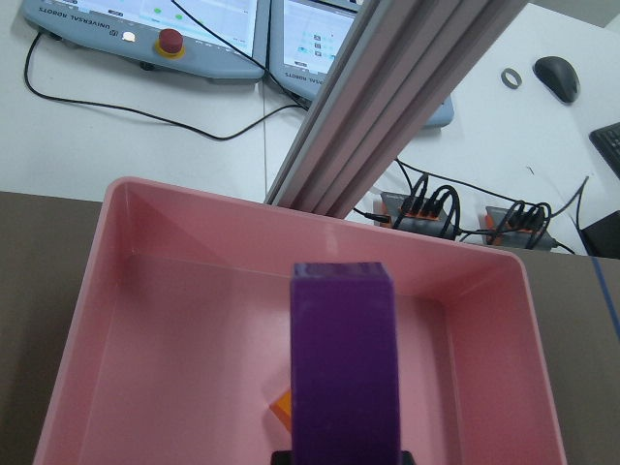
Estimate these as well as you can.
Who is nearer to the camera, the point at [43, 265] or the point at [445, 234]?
point at [43, 265]
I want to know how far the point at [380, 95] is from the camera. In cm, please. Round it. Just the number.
25
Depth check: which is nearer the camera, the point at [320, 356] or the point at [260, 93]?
point at [320, 356]
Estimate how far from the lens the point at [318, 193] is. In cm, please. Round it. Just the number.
34
